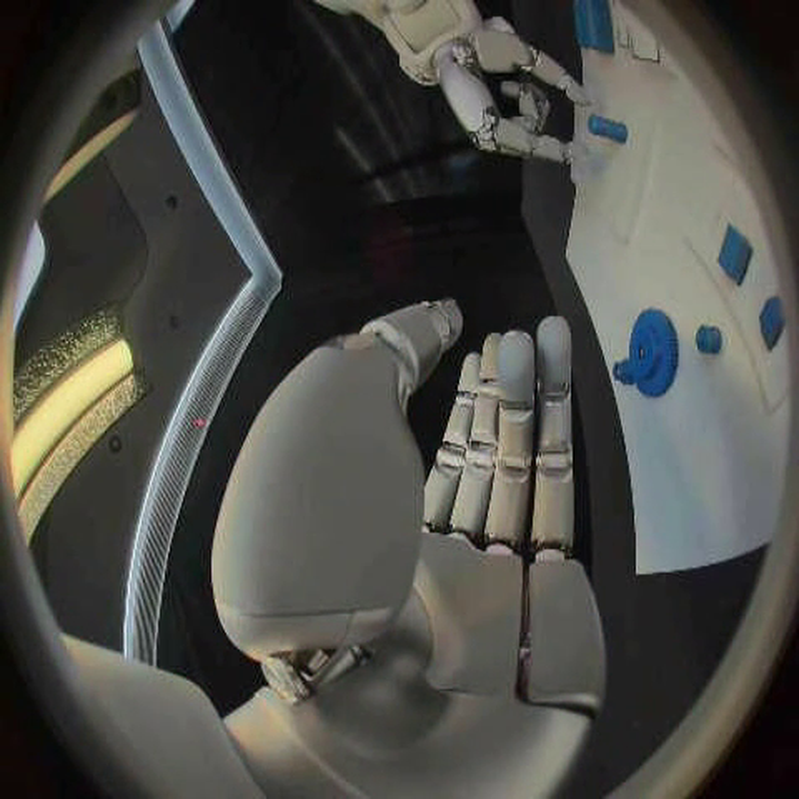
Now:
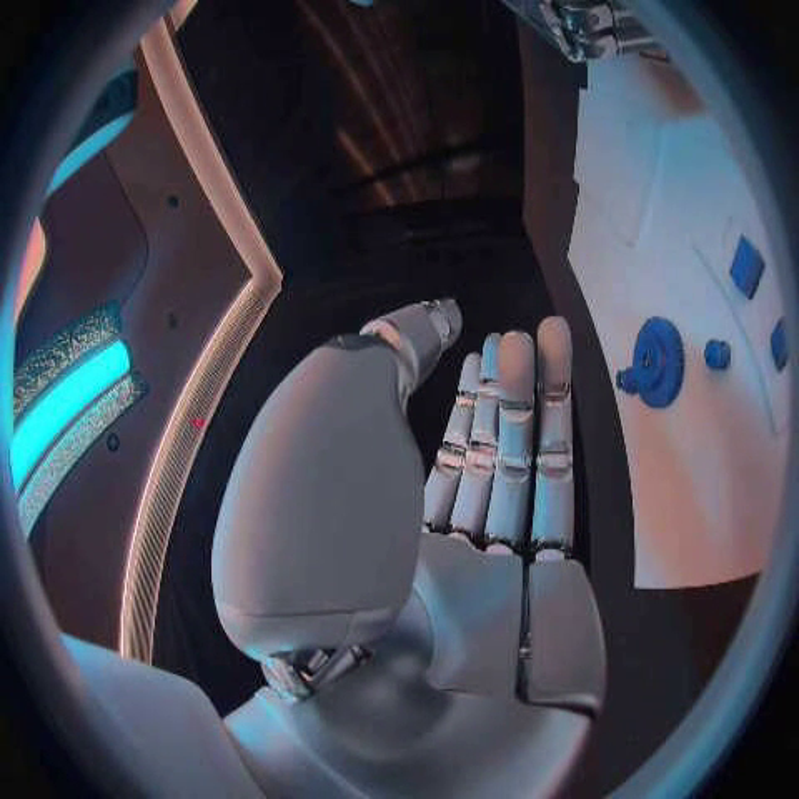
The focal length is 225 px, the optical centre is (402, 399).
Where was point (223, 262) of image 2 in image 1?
[223, 262]
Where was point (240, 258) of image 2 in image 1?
[240, 258]
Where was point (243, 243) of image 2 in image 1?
[243, 243]
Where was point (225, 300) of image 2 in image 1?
[225, 300]
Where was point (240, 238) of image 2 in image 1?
[239, 238]
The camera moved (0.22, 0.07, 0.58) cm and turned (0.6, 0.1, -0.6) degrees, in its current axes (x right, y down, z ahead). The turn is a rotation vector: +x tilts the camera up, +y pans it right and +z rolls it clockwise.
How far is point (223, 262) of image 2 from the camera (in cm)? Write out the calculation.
In image 1: (223, 262)
Lens distortion: too large to triangulate
Depth by eye: about 132.7 cm
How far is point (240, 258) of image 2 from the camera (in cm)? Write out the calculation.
In image 1: (240, 258)
Lens distortion: too large to triangulate
Depth by eye: about 142.2 cm
